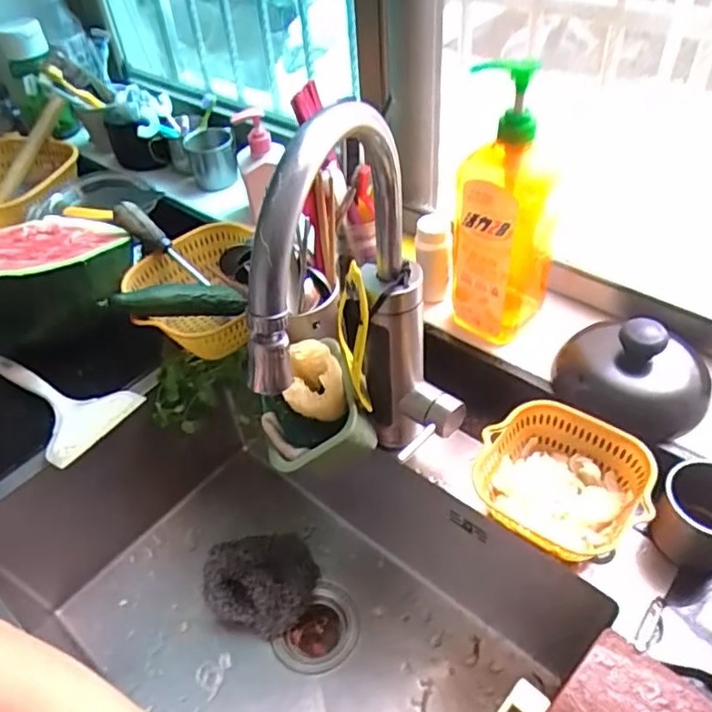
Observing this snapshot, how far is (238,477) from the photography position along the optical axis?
0.88 metres

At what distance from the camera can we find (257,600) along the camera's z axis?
72.8cm

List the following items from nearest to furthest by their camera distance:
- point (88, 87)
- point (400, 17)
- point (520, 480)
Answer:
1. point (520, 480)
2. point (400, 17)
3. point (88, 87)

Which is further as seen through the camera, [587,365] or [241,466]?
[241,466]

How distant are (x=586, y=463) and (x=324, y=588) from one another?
1.222ft

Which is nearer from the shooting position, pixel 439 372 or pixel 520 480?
pixel 520 480

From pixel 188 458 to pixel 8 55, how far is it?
0.79 metres

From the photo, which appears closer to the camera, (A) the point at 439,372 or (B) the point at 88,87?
(A) the point at 439,372

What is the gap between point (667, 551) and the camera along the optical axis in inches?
21.58

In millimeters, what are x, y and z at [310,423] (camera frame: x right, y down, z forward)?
(-46, 68, 612)

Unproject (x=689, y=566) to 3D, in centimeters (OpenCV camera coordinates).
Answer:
(29.6, 18.7, 54.3)

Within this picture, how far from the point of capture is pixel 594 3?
80.6 cm

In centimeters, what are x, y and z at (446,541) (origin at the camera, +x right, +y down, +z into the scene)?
(12.7, 26.0, 85.9)

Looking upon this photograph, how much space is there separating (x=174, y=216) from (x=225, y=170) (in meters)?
0.15

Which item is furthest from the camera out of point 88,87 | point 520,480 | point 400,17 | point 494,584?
point 88,87

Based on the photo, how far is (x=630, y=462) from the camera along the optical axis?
57.4cm

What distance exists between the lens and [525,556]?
842mm

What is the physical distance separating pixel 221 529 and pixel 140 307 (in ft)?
1.05

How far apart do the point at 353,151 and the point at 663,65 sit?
0.38 metres

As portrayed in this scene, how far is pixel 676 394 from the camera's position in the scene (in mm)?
599

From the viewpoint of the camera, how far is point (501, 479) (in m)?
0.60

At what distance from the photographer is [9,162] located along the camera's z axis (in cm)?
107.1

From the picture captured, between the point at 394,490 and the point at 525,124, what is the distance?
49.6 centimetres
